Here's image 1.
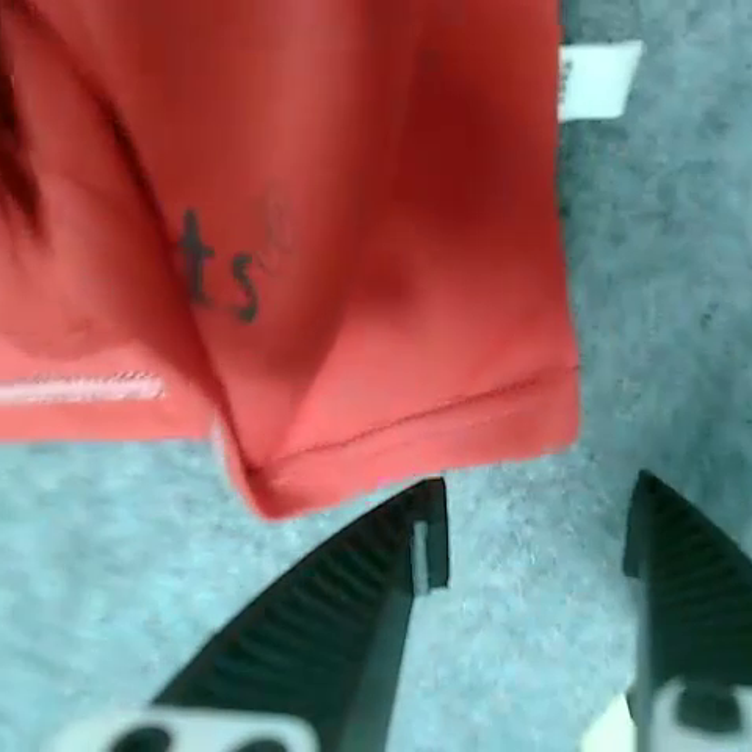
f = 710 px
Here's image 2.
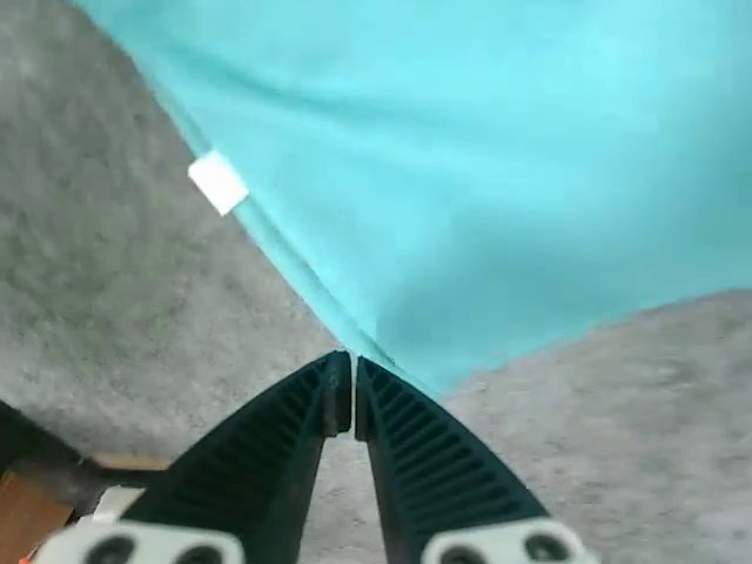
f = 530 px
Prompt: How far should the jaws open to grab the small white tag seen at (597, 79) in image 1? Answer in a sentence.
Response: It's about 0.013 meters across.

